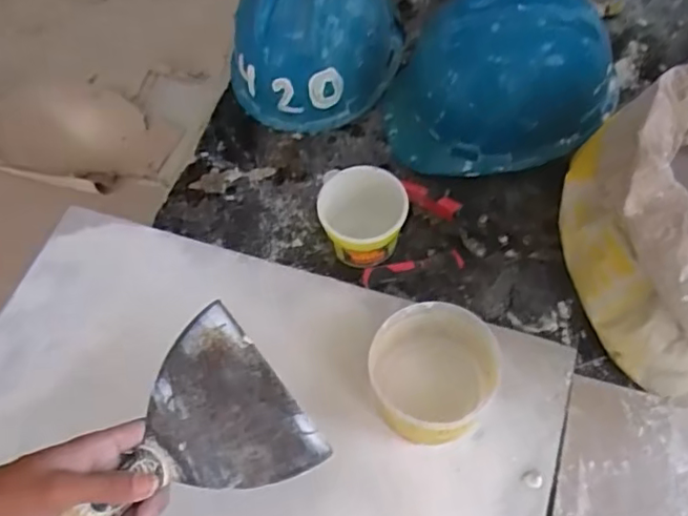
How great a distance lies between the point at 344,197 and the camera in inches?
26.46

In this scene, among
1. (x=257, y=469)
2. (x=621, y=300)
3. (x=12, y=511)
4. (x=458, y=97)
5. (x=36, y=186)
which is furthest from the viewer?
(x=36, y=186)

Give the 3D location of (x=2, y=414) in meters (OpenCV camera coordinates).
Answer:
(-0.345, 0.159, 0.627)

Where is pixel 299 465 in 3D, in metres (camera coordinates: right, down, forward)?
(-0.033, 0.154, 0.456)

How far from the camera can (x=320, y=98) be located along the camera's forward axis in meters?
0.777

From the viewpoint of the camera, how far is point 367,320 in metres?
0.638

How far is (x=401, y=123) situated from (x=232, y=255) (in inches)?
10.32

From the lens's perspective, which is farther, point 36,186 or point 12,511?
point 36,186

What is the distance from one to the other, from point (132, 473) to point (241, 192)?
1.358ft

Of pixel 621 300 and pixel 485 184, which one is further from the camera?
pixel 485 184

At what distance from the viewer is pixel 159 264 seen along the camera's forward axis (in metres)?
0.708

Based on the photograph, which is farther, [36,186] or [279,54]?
[36,186]

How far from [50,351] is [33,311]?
0.167 ft

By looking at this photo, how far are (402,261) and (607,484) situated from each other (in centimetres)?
30.3

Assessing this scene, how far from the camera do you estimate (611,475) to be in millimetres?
562

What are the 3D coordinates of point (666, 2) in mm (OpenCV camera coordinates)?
(450, -356, 873)

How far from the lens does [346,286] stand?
676mm

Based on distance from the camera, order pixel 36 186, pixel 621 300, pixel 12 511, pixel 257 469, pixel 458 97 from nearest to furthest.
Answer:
pixel 12 511
pixel 257 469
pixel 621 300
pixel 458 97
pixel 36 186

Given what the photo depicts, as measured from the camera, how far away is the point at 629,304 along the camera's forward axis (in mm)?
553

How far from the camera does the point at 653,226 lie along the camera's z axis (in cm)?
46.5

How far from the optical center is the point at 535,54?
0.677 m

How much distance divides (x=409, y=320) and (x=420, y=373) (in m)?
0.056

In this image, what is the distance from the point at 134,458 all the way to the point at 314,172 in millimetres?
434
